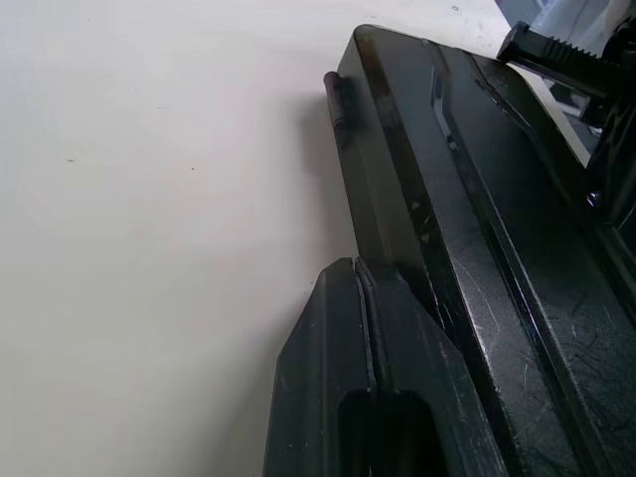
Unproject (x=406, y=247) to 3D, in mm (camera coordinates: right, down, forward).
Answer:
(21, 2, 92)

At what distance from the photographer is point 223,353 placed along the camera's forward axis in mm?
85

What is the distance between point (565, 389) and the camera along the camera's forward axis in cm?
7.5

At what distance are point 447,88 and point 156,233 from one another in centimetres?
10.4

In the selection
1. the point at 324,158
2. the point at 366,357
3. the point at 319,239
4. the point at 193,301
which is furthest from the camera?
the point at 324,158

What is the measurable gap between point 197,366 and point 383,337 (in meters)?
0.041

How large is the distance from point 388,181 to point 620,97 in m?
0.103

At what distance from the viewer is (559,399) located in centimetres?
7.3

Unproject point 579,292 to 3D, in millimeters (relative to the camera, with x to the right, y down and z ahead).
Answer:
(63, 13, 94)

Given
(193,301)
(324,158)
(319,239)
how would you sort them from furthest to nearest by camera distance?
(324,158)
(319,239)
(193,301)

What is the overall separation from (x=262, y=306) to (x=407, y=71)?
3.62 inches

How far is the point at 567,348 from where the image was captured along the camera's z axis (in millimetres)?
82

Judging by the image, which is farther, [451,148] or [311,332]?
[451,148]

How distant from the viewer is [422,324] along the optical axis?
0.221 feet

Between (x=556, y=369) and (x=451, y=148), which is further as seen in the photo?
(x=451, y=148)

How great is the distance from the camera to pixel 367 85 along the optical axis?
4.85 inches

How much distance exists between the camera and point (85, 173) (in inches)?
3.94

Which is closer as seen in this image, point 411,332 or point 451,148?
point 411,332

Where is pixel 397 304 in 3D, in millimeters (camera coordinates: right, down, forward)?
(14, 12, 72)

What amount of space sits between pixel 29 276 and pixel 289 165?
75 millimetres

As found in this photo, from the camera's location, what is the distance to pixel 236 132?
0.126 metres

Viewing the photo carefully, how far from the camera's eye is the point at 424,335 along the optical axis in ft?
0.212

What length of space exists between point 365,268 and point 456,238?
0.024 m
